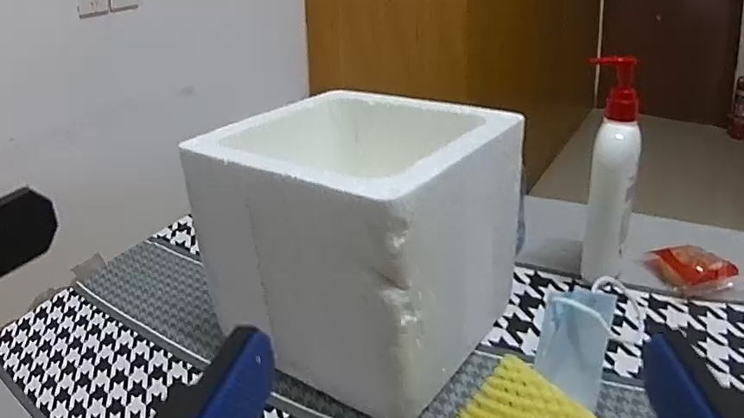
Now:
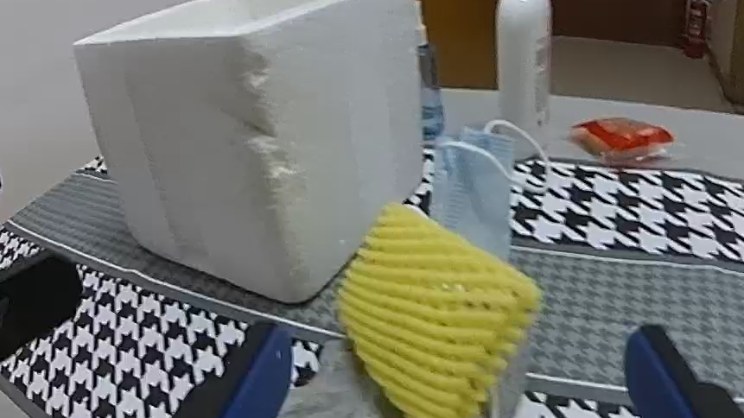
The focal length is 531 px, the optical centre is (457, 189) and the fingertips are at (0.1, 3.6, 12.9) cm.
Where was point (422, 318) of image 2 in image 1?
out of view
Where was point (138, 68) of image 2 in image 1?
[263, 201]
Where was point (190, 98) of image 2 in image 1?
[320, 241]
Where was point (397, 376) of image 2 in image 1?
out of view
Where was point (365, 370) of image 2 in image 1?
out of view
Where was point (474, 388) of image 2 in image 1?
out of view
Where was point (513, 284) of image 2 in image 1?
out of view
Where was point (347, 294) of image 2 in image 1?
out of view
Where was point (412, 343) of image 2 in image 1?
out of view
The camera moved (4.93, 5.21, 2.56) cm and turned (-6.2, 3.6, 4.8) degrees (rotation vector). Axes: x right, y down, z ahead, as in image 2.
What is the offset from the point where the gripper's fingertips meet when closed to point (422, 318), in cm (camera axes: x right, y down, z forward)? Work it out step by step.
In image 1: out of view, so can't triangulate
Depth by eye ≈ 20.5 cm
Right of the camera = (x - centre x) × depth / focal length = (422 - 457) × 20.5 / 531 = -1.4 cm
Down from the camera = (y - centre y) × depth / focal length = (318 - 189) × 20.5 / 531 = 5.0 cm
Offset = (right, down, depth) - fingertips = (-1.4, 5.0, 20.5) - (0.1, 3.6, 12.9) = (-1.5, 1.4, 7.6) cm
Between the fingers? no
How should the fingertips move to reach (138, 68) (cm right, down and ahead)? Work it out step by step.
In image 1: (263, 201)
Lens distortion: too large to triangulate
Depth by eye ≈ 25.3 cm
Right of the camera ≈ -17.9 cm
Down from the camera ≈ -6.8 cm
Offset = (right, down, depth) - fingertips = (-17.9, -6.8, 25.3) - (0.1, 3.6, 12.9) = (-18.0, -10.4, 12.4) cm
Between the fingers? no
